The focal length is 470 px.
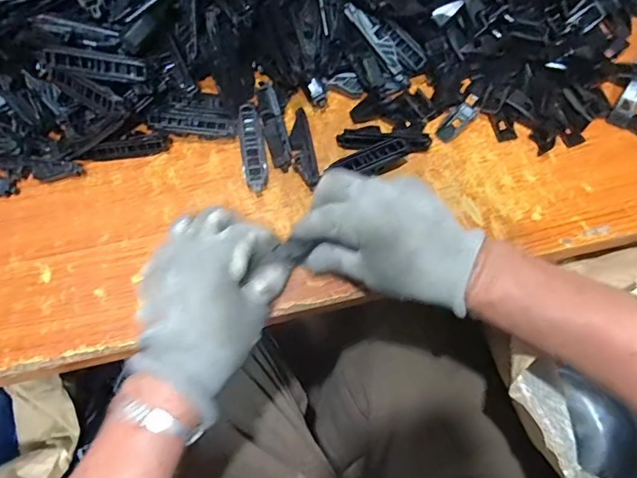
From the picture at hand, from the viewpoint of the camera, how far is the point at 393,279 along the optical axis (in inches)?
12.57

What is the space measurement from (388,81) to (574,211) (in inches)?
7.83

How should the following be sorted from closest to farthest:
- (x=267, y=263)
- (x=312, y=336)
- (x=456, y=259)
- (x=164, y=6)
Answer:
(x=456, y=259) → (x=267, y=263) → (x=164, y=6) → (x=312, y=336)

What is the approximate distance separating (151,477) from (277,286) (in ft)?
0.49

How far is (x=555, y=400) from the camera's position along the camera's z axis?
35.6 centimetres

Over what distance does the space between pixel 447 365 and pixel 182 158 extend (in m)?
0.32

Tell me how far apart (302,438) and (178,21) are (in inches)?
16.20

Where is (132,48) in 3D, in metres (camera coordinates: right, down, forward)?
(-0.146, -0.150, 0.371)

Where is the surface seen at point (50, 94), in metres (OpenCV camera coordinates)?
(-0.230, -0.124, 0.406)

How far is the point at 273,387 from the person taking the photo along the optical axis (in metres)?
0.51

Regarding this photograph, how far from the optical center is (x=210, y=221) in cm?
33.5

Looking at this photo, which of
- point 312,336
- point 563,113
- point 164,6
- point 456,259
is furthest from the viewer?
point 312,336

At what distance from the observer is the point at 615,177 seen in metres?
0.42

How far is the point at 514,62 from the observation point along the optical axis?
434mm

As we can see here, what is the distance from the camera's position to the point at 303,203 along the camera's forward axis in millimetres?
404

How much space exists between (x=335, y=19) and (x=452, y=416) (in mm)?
380

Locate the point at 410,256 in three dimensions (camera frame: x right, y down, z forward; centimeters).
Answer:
(6.0, 1.2, 31.0)

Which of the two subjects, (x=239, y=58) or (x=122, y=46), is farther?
(x=239, y=58)

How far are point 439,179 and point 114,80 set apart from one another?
0.926ft

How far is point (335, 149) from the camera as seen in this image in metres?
0.43

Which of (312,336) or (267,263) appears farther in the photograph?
(312,336)

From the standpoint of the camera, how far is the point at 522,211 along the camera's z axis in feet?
1.32

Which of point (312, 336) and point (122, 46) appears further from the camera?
point (312, 336)
